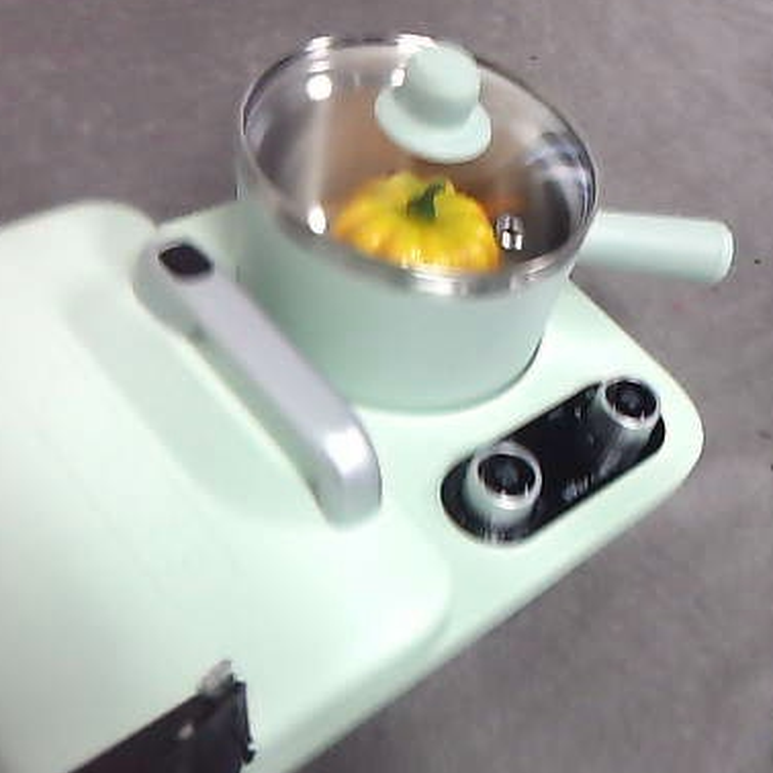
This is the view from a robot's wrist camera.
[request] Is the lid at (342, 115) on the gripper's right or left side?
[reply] Left
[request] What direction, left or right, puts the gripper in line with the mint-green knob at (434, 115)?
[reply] Left
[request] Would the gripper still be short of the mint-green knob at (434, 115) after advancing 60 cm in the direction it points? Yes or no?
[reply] No
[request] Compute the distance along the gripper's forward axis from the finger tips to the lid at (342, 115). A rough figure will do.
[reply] Roughly 0.33 m
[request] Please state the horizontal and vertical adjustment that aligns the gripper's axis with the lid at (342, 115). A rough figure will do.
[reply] 0.08 m to the left, 0.08 m up
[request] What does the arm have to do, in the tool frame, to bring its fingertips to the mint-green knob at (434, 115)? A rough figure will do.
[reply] 0.04 m to the left, 0.08 m up, 0.30 m forward
